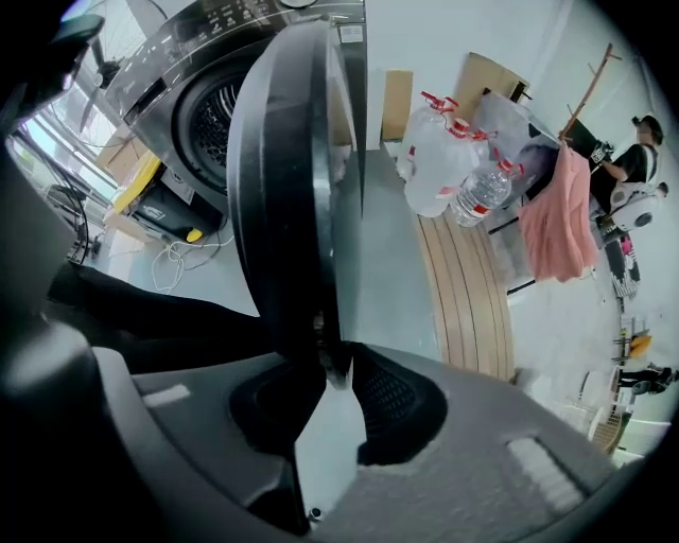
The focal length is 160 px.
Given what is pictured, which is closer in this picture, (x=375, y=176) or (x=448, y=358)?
(x=448, y=358)

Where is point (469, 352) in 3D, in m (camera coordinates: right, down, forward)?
(0.657, 0.442, 0.635)

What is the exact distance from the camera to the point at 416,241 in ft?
2.40

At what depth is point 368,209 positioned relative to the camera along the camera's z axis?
0.78 meters

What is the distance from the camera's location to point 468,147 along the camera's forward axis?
0.44 m

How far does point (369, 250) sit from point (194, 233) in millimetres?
1013

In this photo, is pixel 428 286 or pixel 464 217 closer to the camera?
pixel 428 286

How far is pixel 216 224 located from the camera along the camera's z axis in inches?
31.83

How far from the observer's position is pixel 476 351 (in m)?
0.63

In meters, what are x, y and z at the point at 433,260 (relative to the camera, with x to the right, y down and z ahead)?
(0.485, -0.032, 0.777)

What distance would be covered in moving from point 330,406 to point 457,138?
4.028ft

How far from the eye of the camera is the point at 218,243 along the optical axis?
0.80m

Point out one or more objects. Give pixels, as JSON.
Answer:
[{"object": "washing machine", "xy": [187, 100]}, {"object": "door", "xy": [283, 179]}]

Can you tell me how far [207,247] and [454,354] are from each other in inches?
58.11

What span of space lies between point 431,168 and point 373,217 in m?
0.35

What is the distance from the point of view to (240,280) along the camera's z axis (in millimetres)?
754

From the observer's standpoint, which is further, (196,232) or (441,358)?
(196,232)

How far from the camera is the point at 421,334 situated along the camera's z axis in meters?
0.62
